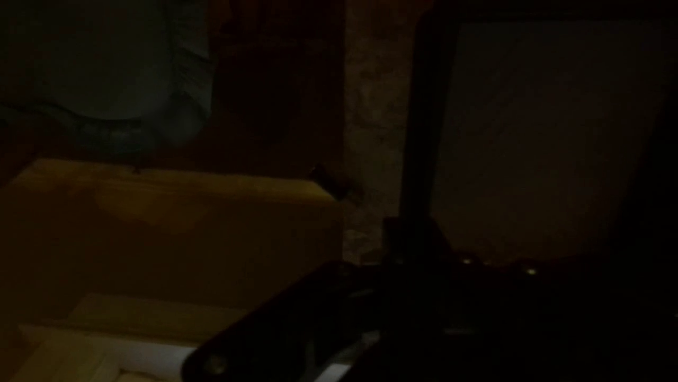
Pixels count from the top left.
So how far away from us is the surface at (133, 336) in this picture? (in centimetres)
roughly 60.8 centimetres
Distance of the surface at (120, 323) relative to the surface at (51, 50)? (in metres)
roughly 0.438 metres
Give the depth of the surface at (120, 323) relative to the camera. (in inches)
roughly 25.2 inches
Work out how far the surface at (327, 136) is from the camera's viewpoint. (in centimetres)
roughly 90.6 centimetres
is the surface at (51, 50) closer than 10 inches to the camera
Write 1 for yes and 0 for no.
0
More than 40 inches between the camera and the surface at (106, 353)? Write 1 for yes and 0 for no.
0
